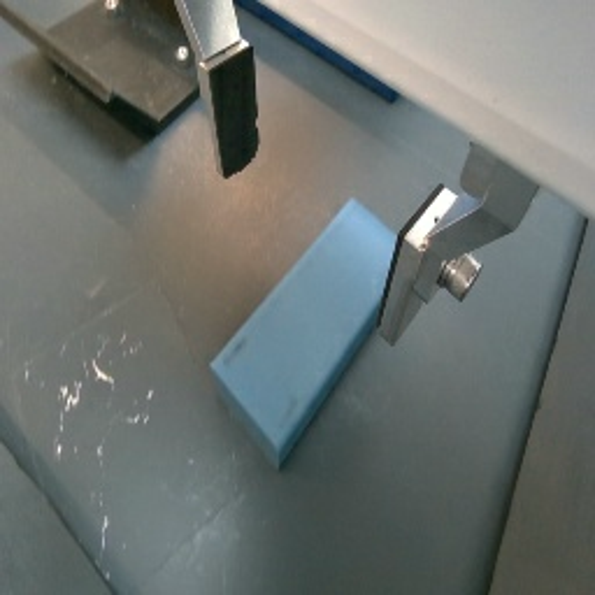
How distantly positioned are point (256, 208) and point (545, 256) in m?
0.176

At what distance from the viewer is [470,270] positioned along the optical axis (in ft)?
0.345

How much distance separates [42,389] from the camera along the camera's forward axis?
167mm

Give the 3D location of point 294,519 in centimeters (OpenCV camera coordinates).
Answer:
(0.1, 7.0, 15.2)

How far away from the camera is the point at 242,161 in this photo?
0.597 ft

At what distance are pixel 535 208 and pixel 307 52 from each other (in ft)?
0.612

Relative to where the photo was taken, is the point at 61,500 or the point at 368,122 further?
the point at 368,122

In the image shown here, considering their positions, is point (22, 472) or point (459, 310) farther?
point (459, 310)

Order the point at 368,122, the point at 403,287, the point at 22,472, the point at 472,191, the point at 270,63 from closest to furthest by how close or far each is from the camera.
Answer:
the point at 472,191 < the point at 403,287 < the point at 22,472 < the point at 368,122 < the point at 270,63

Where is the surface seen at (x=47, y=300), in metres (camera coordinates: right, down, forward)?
(-0.125, 0.001, 0.185)

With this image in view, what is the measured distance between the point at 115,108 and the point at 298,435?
20.9 centimetres

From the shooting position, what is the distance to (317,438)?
0.166 metres

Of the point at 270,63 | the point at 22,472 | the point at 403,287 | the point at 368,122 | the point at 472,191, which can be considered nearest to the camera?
the point at 472,191

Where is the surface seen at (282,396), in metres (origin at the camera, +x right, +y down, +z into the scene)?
(-0.003, 0.030, 0.146)

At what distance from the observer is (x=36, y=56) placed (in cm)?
26.4

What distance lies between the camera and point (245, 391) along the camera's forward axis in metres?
0.146

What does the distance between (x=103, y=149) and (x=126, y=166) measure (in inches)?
0.80

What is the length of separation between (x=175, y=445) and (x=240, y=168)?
0.342 feet

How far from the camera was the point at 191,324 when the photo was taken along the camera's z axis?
18.5cm

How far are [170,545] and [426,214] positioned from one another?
134 millimetres

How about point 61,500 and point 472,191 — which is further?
point 61,500

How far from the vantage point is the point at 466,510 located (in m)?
0.157

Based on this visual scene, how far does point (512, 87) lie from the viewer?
0.058 meters
